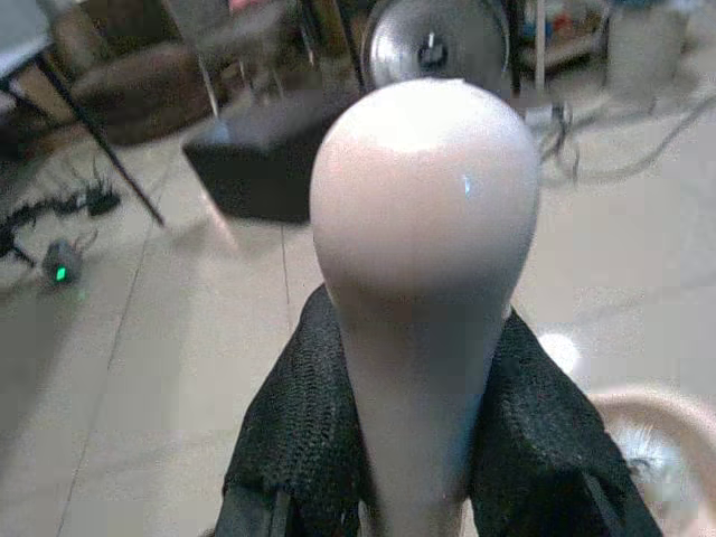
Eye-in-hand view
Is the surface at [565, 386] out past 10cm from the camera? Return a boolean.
False
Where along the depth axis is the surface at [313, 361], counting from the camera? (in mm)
Roughly 63mm.
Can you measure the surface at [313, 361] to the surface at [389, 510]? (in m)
Around 0.029m, point to point.
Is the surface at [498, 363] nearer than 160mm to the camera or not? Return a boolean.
True
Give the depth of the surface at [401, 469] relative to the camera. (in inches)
It's roughly 2.5in from the lens.
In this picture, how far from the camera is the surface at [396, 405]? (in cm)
It's roughly 5.6cm from the lens.
